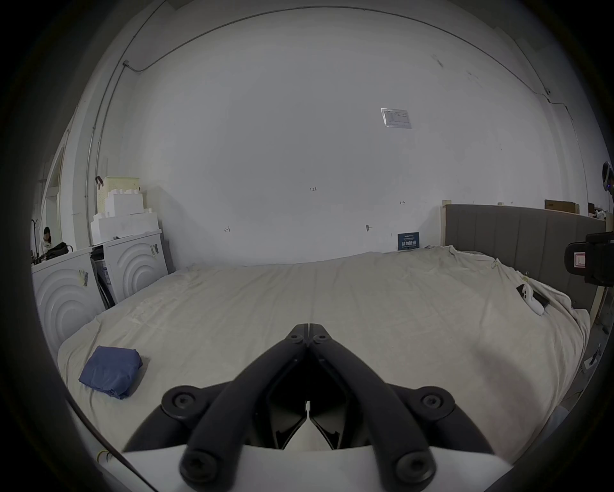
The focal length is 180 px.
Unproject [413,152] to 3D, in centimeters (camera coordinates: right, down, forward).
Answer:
(75.9, -66.9, 104.3)

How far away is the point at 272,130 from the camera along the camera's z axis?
107.8cm

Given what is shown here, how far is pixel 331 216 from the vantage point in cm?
117.3

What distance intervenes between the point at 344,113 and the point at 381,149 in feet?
1.191

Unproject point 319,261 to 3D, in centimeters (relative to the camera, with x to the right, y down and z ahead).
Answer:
(7.3, 9.1, 112.4)

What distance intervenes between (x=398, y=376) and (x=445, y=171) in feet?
4.671

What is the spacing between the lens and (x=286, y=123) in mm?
1063

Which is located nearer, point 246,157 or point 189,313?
point 189,313

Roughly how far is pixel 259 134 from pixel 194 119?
0.661 meters

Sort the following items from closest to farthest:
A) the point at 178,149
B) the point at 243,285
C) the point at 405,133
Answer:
the point at 243,285 < the point at 405,133 < the point at 178,149

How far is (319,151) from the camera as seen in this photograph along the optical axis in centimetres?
109.4

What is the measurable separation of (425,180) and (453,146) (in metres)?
0.460

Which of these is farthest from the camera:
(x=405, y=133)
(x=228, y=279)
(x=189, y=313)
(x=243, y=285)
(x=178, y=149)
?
(x=178, y=149)

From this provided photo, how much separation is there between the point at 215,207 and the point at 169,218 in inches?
19.85

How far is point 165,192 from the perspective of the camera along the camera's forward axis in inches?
47.42

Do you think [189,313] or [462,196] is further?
[462,196]

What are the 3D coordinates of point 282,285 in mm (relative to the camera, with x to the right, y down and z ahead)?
(-111, 172, 790)

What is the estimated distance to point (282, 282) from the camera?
824 millimetres

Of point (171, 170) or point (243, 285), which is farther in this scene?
point (171, 170)

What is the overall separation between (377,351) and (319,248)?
35.38 inches

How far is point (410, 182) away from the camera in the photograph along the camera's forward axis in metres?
1.090

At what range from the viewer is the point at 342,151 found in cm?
108.3

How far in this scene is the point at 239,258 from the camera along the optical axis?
1267 millimetres
